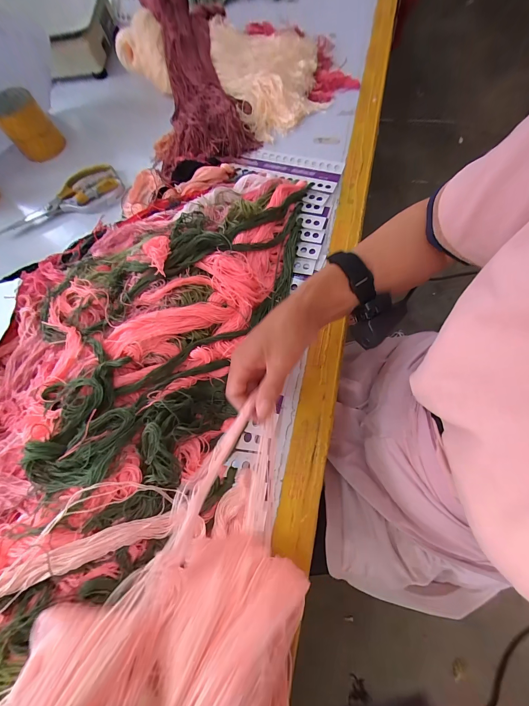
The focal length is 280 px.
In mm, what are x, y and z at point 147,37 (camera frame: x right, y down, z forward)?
(-229, -623, 591)

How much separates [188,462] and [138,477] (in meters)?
0.049

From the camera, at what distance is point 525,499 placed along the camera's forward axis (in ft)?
0.493

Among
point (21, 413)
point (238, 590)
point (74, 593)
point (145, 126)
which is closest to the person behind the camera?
point (238, 590)

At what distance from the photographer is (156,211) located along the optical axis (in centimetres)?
47.2

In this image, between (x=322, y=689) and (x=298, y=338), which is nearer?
(x=298, y=338)

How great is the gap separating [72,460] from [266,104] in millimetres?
695

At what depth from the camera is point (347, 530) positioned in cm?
37.2

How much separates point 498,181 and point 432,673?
1.131 metres

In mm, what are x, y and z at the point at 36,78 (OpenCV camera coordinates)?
(-466, -565, 632)

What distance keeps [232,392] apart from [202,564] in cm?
15.0

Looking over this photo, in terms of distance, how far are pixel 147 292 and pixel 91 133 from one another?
0.539m

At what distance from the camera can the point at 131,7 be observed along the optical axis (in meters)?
0.842

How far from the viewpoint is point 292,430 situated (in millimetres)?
347

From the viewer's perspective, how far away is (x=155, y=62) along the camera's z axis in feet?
2.001

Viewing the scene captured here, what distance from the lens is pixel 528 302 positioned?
16.4 centimetres

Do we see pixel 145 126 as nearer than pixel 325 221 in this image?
No

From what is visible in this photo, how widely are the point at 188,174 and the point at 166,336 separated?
35.7 centimetres

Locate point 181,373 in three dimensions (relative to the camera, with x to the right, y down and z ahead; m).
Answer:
(-0.095, 0.025, 0.338)

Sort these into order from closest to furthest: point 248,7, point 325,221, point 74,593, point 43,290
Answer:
point 74,593
point 43,290
point 325,221
point 248,7

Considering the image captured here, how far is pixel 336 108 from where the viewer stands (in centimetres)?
58.5

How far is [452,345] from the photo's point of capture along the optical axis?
0.712ft
